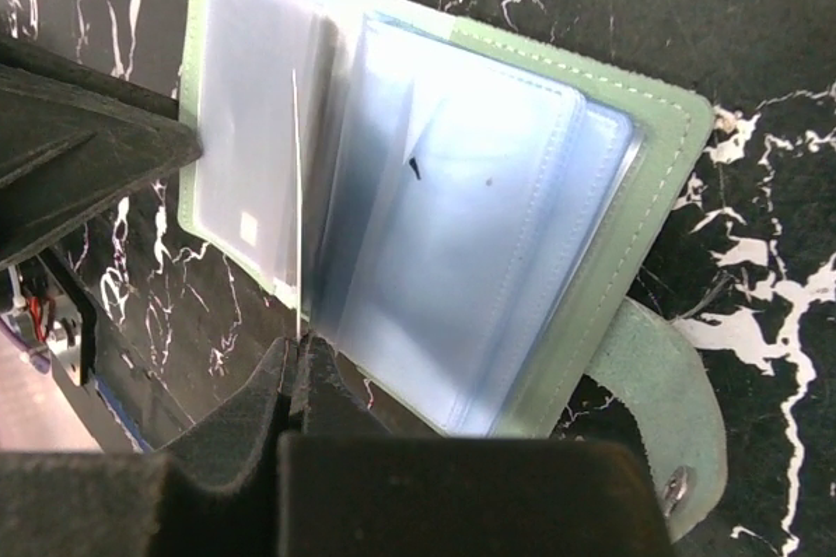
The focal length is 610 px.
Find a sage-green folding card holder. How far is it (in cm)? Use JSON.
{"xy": [496, 153], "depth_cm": 13.2}
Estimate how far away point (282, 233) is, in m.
0.194
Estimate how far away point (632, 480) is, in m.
0.032
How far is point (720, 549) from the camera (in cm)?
12.9
